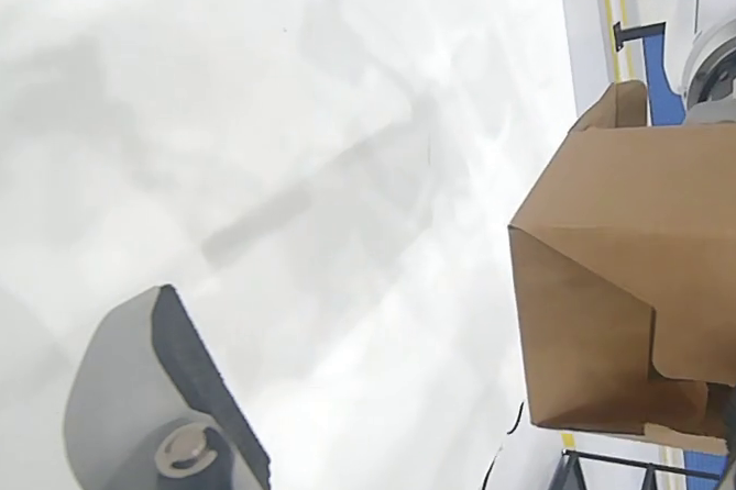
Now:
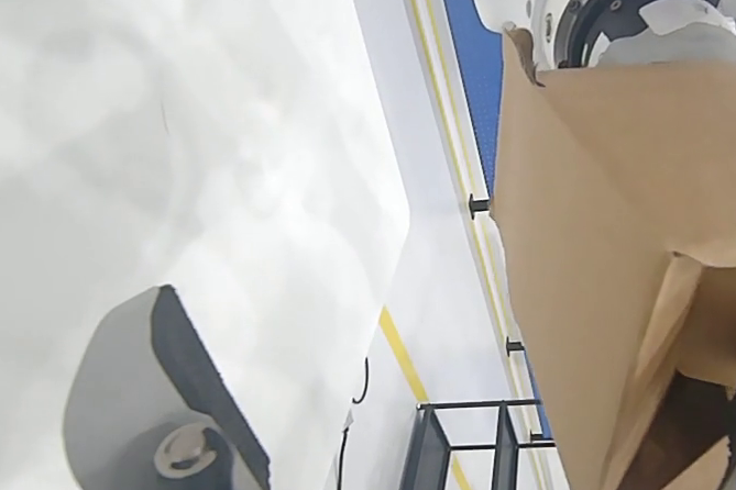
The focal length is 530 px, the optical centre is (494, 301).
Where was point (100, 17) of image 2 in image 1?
[394, 70]
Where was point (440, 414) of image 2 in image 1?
[585, 464]
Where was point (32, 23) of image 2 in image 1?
[355, 71]
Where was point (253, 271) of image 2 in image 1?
[460, 274]
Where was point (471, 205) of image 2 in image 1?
hidden
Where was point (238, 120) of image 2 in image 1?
[468, 153]
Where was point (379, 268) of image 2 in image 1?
hidden
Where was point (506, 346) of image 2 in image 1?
hidden
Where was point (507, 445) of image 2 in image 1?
out of view
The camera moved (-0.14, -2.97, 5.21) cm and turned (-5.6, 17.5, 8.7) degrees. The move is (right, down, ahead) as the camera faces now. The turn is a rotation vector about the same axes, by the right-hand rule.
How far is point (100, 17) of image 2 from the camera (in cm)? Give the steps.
In image 1: (394, 70)
Lens distortion: too large to triangulate
Estimated depth ≈ 24.3 cm
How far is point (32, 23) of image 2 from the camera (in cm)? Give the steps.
In image 1: (355, 71)
Lens distortion: too large to triangulate
Estimated depth ≈ 20.8 cm
